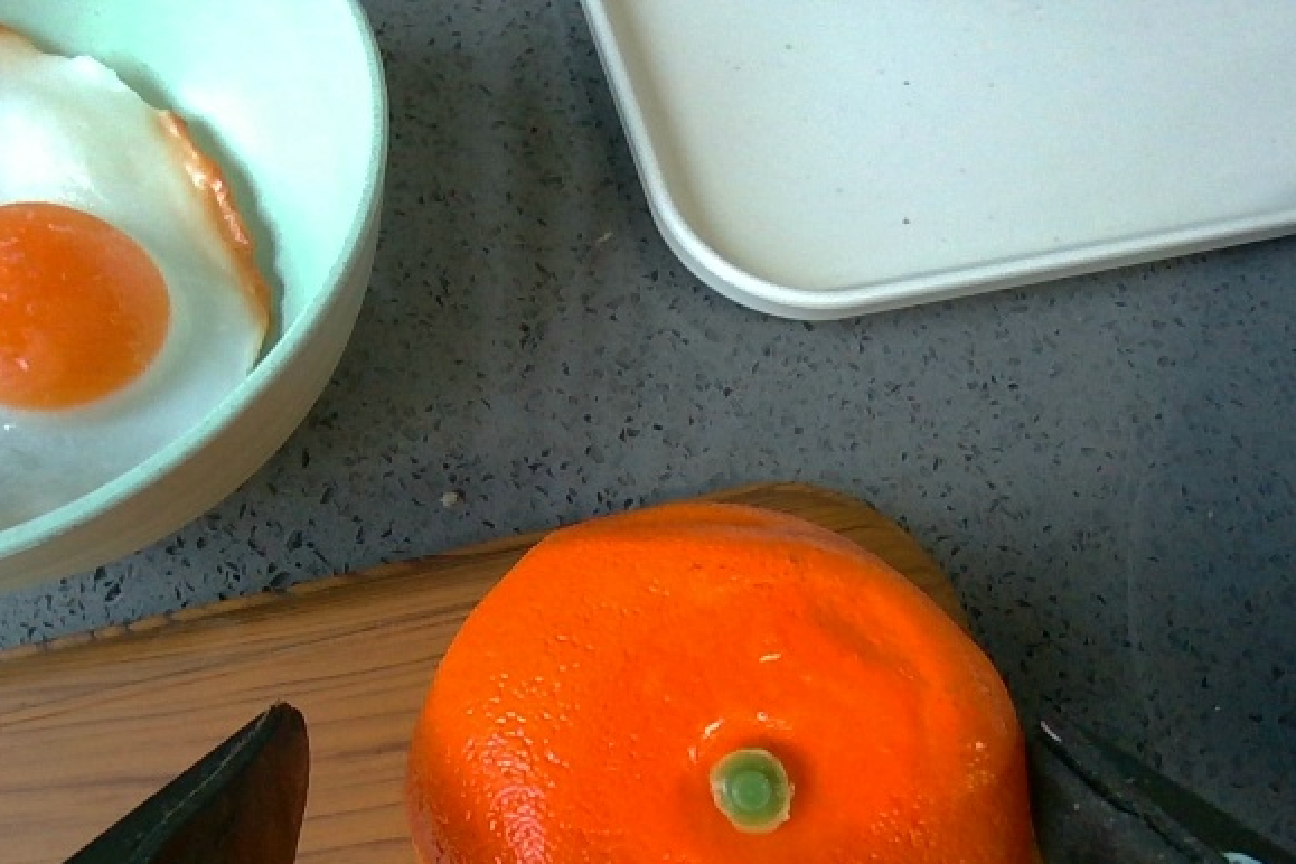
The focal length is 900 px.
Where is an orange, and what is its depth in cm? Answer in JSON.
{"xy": [717, 782], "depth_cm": 8.5}
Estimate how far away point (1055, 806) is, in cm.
9.4
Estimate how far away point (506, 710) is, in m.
0.09
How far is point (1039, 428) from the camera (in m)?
0.18
